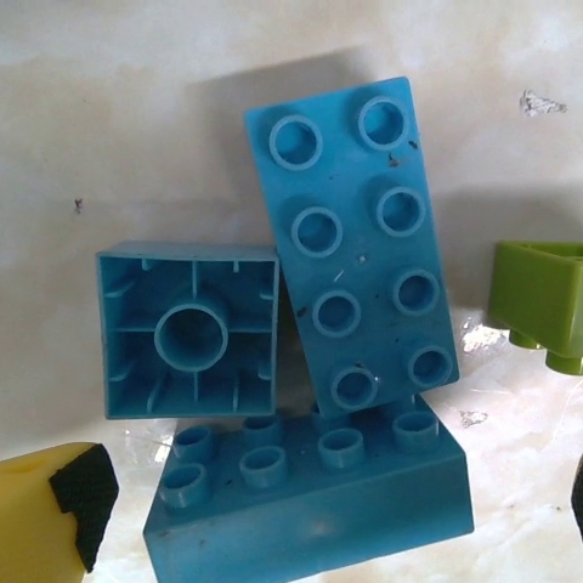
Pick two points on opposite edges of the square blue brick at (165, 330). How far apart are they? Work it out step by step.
Real size ~ 3.1 cm
Opposite edges: (102, 330), (276, 330)
Size in pixels = 276 - 102 = 174 px
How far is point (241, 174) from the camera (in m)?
0.10
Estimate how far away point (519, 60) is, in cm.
11.0
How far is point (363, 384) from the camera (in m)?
0.10
